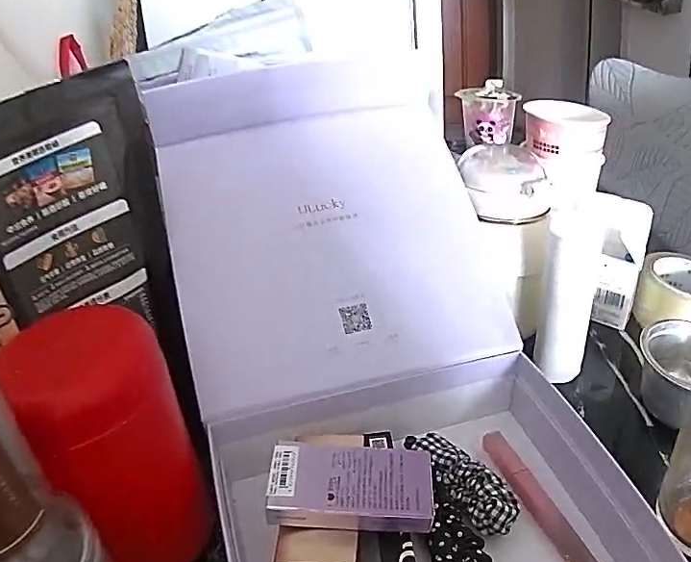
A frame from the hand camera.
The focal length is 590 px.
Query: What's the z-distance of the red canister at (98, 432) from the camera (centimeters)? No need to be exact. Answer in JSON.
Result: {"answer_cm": 25}
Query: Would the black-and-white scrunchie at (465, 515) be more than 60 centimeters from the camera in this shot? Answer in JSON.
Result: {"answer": false}
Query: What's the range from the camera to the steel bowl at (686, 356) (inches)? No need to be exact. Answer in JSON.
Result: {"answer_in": 17}
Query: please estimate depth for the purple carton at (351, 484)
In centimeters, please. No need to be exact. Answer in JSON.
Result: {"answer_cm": 31}
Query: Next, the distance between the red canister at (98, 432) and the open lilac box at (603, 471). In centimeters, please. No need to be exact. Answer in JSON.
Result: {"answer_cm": 28}
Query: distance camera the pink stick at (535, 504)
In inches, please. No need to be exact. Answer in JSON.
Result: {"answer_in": 13}
